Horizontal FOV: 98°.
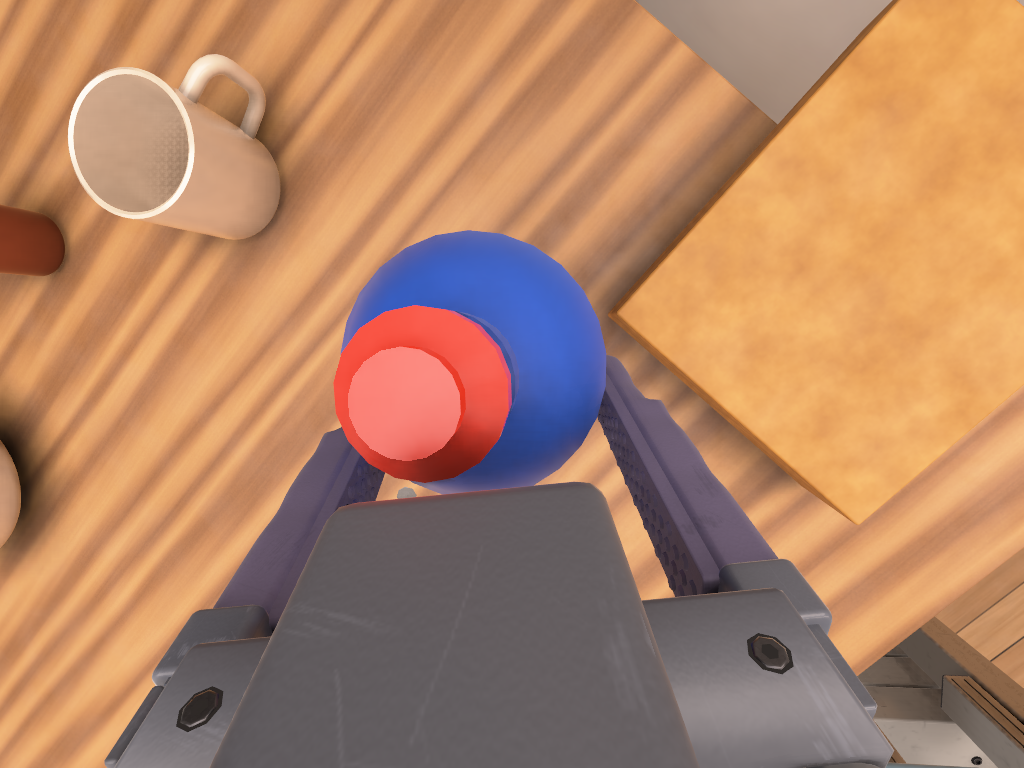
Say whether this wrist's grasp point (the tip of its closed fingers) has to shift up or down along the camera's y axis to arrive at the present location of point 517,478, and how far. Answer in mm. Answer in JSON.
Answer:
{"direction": "down", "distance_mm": 23}

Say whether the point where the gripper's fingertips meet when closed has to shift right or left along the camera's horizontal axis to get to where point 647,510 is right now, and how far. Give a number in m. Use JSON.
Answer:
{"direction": "right", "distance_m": 0.038}

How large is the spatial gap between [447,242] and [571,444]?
5.9 centimetres

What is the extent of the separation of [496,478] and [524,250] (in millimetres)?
56

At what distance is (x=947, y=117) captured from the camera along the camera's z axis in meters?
0.24

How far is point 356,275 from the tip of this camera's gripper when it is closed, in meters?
0.25

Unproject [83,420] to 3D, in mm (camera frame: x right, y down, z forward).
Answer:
(-404, 34, 421)

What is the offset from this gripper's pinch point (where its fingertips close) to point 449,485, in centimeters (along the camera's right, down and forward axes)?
(-0.9, 2.5, -5.5)

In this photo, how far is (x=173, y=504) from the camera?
0.42m

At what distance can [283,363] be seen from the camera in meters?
0.39

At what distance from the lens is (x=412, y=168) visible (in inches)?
13.75

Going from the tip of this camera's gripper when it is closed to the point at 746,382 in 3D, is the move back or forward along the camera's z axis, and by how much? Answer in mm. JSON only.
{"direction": "forward", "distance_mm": 103}

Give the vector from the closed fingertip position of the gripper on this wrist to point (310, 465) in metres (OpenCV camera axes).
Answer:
(-0.045, 0.020, -0.054)

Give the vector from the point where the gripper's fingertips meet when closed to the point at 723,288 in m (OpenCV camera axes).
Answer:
(0.133, -0.058, 0.098)

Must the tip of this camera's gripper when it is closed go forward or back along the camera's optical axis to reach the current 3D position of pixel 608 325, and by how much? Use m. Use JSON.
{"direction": "forward", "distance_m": 0.178}

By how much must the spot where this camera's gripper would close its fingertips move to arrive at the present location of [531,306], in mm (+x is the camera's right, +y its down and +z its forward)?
(11, -18, -71)

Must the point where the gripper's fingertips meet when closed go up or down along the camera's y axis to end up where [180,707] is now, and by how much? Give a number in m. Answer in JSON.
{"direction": "down", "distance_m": 0.037}

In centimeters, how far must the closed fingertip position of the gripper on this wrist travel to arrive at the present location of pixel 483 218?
22.2

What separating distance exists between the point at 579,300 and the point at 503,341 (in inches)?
1.29

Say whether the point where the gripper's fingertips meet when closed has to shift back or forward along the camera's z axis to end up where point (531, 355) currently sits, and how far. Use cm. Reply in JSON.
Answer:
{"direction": "back", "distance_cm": 7.3}
